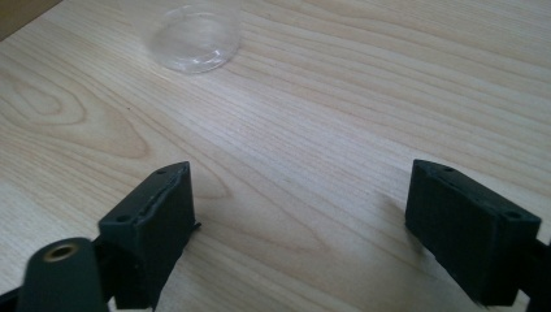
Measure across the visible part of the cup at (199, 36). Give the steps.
Physical size ≈ 4.8 cm
Edge pixels: (140, 36), (238, 36)
Apparent size = 238 - 140 = 98 px
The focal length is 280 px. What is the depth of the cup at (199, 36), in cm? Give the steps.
Distance = focal length * physical size / apparent size = 280 * 4.8 / 98 = 13.7 cm
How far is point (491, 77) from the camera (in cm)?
13.8
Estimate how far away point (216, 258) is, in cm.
9.7
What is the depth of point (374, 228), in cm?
10.2
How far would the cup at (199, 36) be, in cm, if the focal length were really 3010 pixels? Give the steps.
Distance = focal length * physical size / apparent size = 3010 * 4.8 / 98 = 147.4 cm
